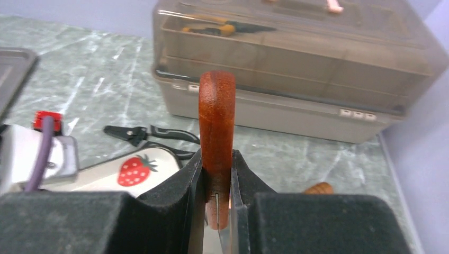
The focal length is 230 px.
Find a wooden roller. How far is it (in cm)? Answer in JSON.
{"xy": [217, 81], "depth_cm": 8.5}
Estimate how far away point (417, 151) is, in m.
0.441
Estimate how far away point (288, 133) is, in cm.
46.2
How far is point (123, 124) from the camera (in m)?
0.429
